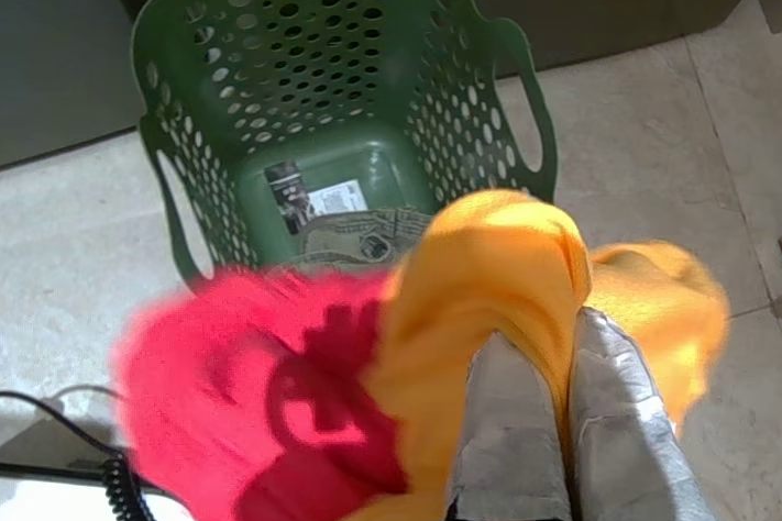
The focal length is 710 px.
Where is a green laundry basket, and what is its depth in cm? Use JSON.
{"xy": [318, 63], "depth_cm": 72.4}
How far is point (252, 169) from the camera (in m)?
0.836
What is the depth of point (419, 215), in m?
0.839
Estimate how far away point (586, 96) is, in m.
0.949
